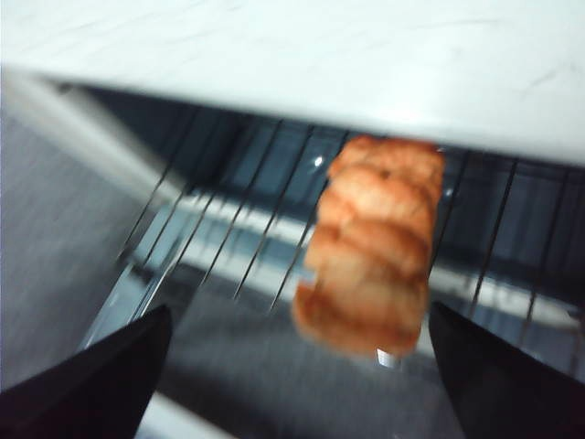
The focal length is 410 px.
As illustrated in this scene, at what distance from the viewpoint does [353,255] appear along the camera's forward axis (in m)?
0.17

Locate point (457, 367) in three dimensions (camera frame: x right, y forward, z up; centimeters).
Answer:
(3.9, 10.3, -3.7)

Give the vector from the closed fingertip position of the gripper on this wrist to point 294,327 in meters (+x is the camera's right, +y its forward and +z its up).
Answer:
(-0.005, 0.166, -0.047)

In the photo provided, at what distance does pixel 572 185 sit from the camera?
24.9 centimetres

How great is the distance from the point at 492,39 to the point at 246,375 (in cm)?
25.7

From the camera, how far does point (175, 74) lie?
0.12 m

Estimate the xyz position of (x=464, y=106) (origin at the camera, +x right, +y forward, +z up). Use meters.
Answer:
(0.034, 0.086, 0.023)

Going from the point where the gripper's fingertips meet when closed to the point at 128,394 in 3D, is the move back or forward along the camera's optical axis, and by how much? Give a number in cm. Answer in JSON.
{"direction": "back", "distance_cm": 2.5}

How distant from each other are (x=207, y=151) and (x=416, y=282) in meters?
0.20

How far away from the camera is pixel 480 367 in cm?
9.3

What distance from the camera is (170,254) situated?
33.5 centimetres

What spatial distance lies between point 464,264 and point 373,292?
97 mm

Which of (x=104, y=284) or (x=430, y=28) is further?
(x=104, y=284)

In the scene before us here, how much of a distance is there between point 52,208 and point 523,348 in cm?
42.1

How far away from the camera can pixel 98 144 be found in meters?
0.24

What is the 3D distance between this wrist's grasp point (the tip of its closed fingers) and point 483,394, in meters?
0.05

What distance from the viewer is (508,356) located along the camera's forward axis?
89 mm

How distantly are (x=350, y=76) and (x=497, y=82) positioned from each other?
3.2cm

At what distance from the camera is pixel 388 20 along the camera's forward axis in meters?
0.10

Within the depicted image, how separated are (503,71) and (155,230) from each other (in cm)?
29.5

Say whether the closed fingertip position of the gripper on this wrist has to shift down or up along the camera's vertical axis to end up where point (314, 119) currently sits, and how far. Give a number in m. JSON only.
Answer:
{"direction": "up", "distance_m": 0.055}

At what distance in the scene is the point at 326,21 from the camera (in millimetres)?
107

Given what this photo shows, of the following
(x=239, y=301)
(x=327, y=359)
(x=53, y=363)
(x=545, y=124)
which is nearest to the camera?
(x=545, y=124)

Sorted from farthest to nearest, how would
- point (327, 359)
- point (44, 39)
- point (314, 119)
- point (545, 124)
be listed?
point (327, 359)
point (44, 39)
point (314, 119)
point (545, 124)

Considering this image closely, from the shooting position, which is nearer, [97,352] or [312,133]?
[97,352]

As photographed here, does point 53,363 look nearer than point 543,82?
No

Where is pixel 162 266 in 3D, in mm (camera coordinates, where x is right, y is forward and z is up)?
(-111, 333, -39)
